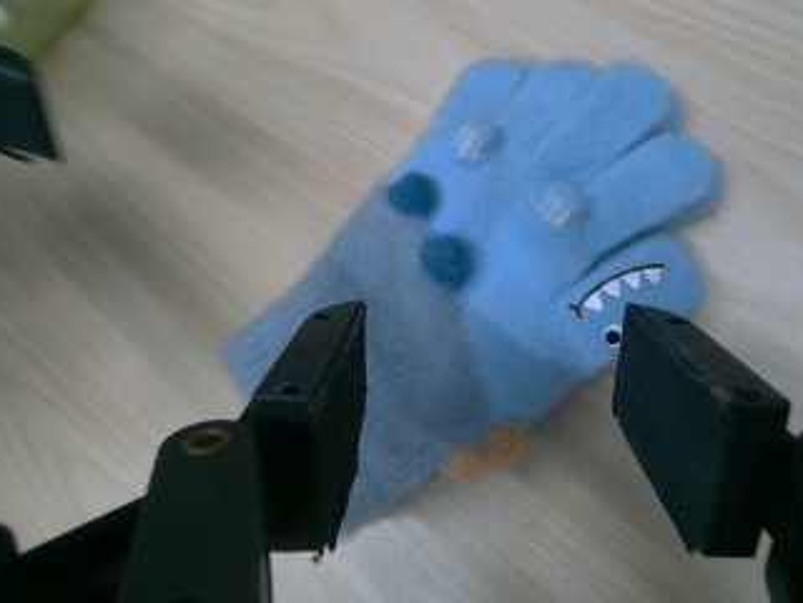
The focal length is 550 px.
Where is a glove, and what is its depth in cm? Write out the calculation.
Pixel: (508, 265)
Opposite edges: (397, 166), (569, 389)
Size in pixels = sqrt((569 - 397)^2 + (389 - 166)^2) = 282 px
Actual size: about 7.3 cm
Depth = focal length * actual size / size in pixels = 550 * 7.3 / 282 = 14.2 cm
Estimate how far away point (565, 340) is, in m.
0.133
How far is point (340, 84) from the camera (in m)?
0.187
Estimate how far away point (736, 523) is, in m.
0.070
